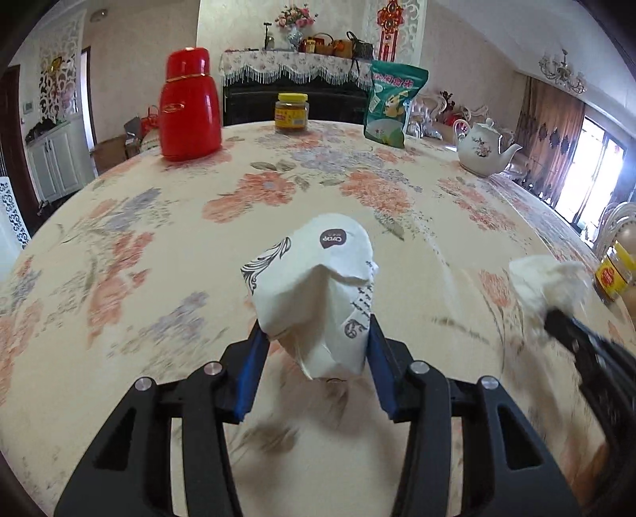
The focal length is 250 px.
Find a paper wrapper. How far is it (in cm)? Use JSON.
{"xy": [310, 286], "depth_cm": 10.4}
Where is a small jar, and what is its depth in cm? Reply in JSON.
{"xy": [292, 106], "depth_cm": 52.5}
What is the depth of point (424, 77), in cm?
44.8
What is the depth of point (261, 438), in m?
0.110
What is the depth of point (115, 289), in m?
0.169
